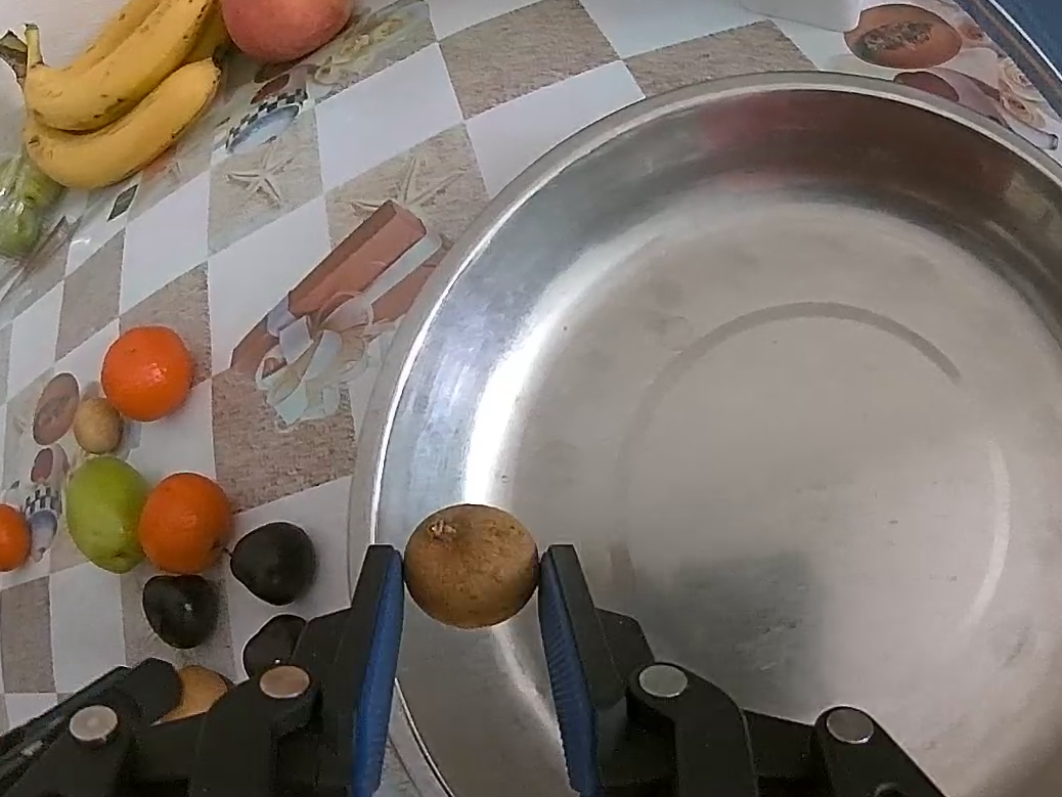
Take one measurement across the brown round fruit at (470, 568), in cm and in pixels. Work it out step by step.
Physical size ≈ 2.4 cm
Endpoints: (470, 504), (470, 627)
Size in the image = 627 − 504 = 123 px
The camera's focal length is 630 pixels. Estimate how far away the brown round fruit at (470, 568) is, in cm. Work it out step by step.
Depth = focal length × physical size ÷ size in the image = 630 × 2.4 ÷ 123 = 12.3 cm
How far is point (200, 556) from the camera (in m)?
0.196
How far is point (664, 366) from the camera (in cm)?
17.0
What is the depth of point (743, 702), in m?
0.135
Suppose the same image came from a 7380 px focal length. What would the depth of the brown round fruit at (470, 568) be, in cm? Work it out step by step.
Depth = focal length × physical size ÷ size in the image = 7380 × 2.4 ÷ 123 = 144.0 cm
